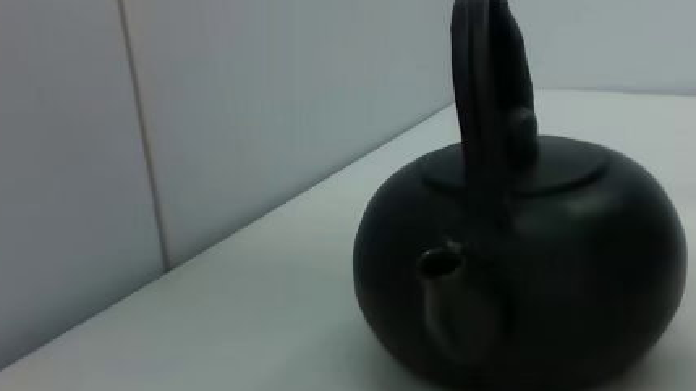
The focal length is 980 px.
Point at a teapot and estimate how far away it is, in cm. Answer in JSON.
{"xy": [525, 273], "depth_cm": 34.5}
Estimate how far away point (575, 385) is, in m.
0.374
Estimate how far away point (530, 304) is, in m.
0.348
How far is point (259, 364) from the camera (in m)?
0.450
